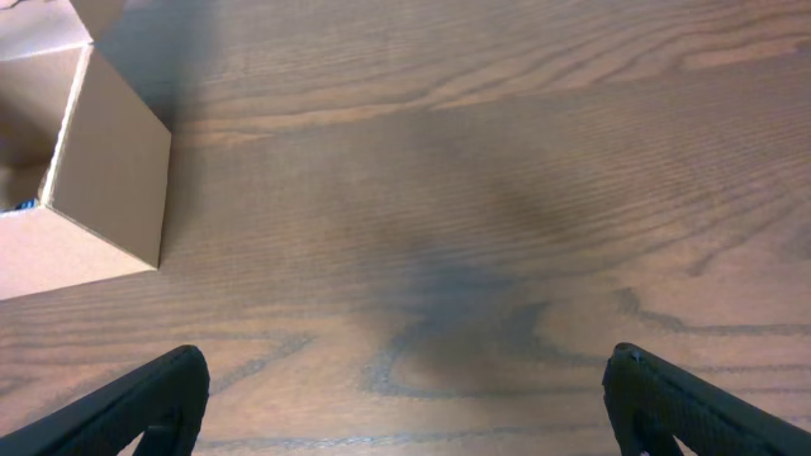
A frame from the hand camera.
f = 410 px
I'm trying to aim at the box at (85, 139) — tell me the sideways and up/down shift. A rough figure will do. Use a full sentence.
Answer: You point straight at the box after moving 0.20 m to the left and 0.01 m up.
If I'm looking through this camera, how far away is the box? A rough figure will do. Use a full sentence.
Answer: The box is at a depth of 0.25 m.
